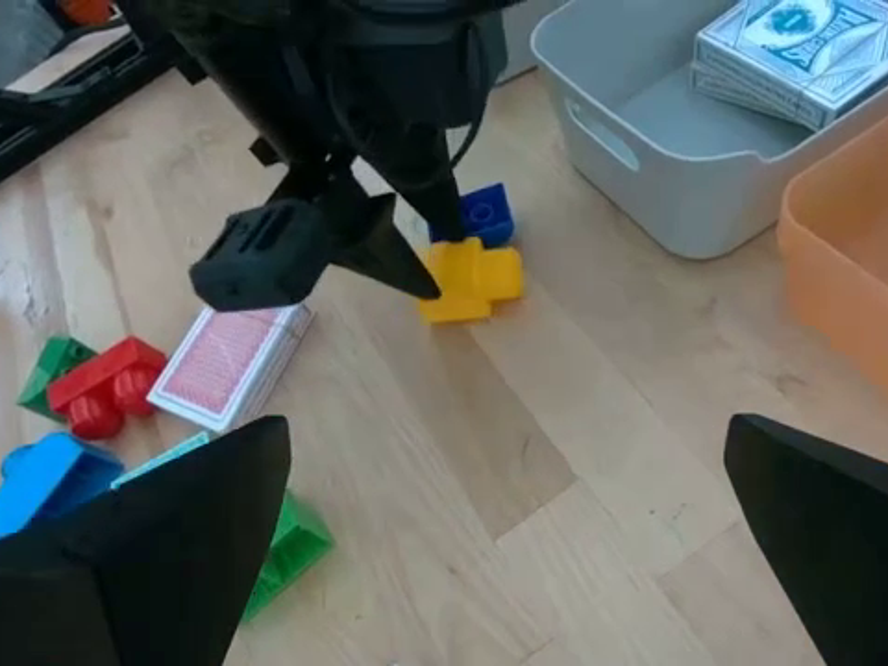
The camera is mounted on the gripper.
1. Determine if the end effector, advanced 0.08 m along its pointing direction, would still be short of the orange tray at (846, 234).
yep
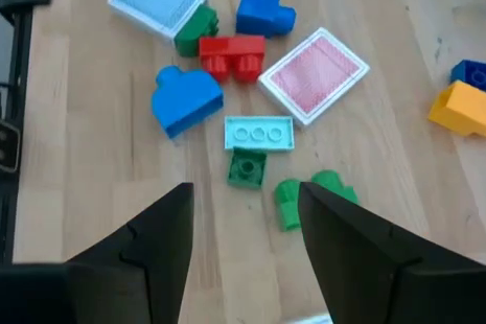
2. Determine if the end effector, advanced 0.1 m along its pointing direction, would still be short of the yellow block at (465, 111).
yep
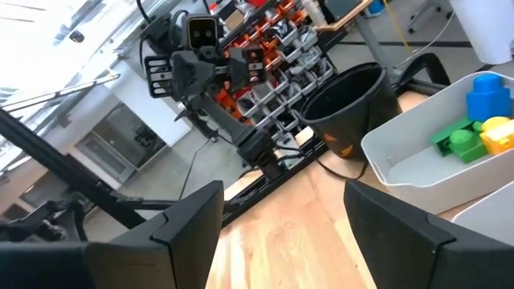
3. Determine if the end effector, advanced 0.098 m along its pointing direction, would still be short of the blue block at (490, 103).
yep
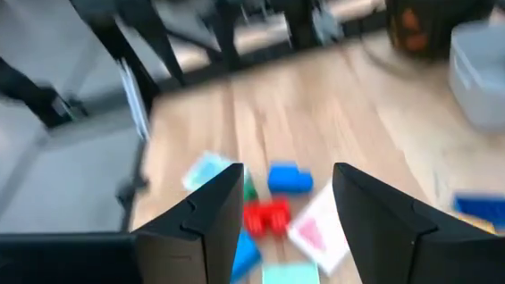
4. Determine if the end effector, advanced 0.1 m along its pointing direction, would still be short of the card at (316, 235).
yep
